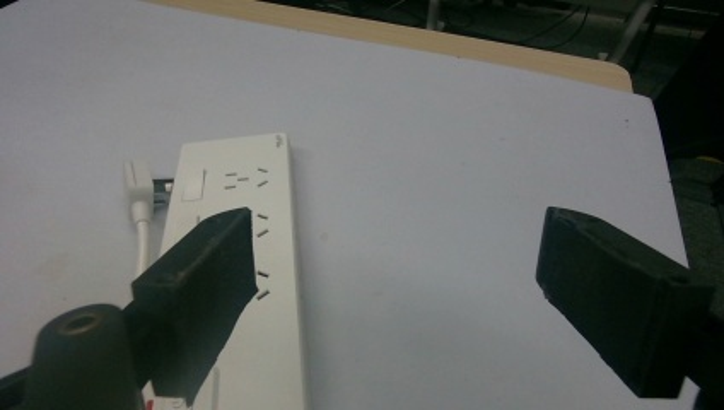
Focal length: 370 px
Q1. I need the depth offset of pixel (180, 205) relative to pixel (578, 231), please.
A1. Approx. 17.7 cm.

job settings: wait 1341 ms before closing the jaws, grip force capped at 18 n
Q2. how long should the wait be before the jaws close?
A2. 1341 ms

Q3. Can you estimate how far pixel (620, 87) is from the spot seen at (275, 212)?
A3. Approx. 43.0 cm.

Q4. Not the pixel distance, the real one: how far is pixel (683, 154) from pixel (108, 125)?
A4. Approx. 130.8 cm.

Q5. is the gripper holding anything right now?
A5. no, nothing between the jaws

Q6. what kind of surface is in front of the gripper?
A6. it's a pale, plain tabletop with a light wood-coloured edge at the back.

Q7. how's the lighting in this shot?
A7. it's fairly dim, with a dull, slightly bluish look and a dark background.

